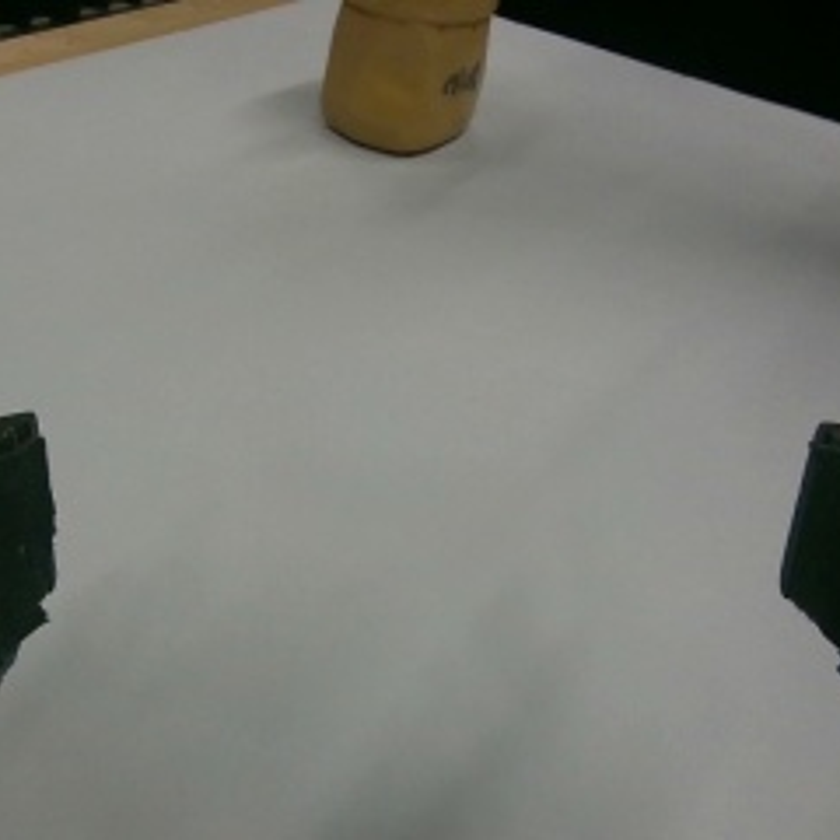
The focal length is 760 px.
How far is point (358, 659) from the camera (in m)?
0.175
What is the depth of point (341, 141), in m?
0.374
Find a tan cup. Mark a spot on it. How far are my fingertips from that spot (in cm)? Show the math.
Where the fingertips would meet: at (411, 471), depth ~ 11.4 cm
Tan cup: at (404, 68), depth ~ 34.3 cm
Ahead = object depth - fingertip depth = 34.3 - 11.4 = 22.9 cm
Right of the fingertips ~ 1.6 cm
Down from the fingertips ~ -16.7 cm
Total distance = sqrt(ahead**2 + right**2 + down**2) = sqrt(22.9**2 + 1.6**2 + (-16.7)**2) = 28.4 cm
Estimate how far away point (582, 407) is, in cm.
24.7
